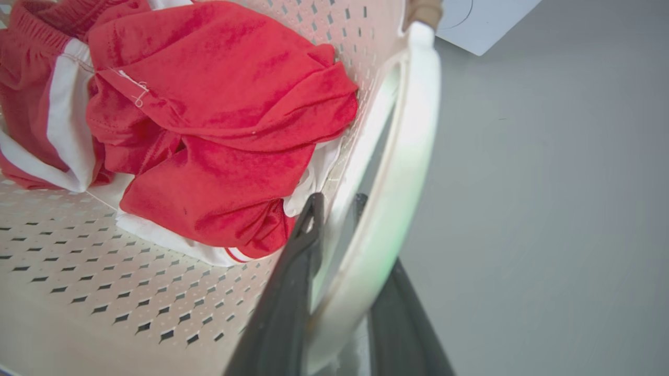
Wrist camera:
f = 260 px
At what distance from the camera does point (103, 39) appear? 17.9 centimetres.
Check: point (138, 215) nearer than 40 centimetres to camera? Yes.
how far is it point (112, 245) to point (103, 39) 15.2 centimetres.
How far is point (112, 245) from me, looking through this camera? 18.6 centimetres.
